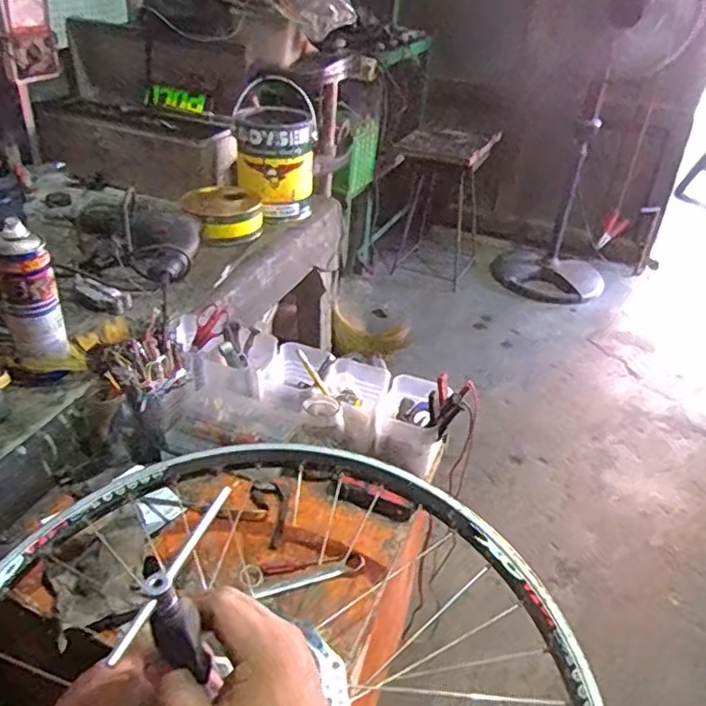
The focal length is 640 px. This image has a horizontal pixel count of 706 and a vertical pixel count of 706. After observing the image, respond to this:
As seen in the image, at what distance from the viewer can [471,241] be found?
254.9 centimetres

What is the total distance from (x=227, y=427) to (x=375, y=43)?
1.635 meters

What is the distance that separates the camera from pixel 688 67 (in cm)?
212.6

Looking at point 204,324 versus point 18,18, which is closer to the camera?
point 204,324

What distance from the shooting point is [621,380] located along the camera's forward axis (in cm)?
194.3

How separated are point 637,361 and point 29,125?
1.815 m

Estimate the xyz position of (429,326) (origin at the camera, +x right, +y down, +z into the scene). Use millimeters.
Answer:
(252, -88, 2113)

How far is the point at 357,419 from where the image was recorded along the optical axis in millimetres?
892

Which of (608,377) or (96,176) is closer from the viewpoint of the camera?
(96,176)

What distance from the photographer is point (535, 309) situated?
2277 mm

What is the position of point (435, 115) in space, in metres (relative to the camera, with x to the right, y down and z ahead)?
(0.325, -0.934, 2.507)

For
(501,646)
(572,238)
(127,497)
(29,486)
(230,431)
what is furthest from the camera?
(572,238)

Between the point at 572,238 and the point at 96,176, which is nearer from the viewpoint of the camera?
the point at 96,176

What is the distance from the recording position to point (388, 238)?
2547 mm

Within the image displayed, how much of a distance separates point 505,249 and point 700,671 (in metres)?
1.683

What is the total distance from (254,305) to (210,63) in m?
0.663

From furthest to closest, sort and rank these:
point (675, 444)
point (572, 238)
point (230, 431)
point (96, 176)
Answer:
point (572, 238) > point (675, 444) > point (96, 176) > point (230, 431)

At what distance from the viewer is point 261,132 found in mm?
1299

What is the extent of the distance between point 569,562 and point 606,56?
1584 millimetres

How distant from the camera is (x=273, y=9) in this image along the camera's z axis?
1437mm

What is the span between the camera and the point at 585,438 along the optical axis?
1.716 meters

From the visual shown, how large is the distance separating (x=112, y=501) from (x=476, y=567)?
2.798 feet

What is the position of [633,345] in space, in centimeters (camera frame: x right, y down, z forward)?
(92.2, -2.3, 209.6)
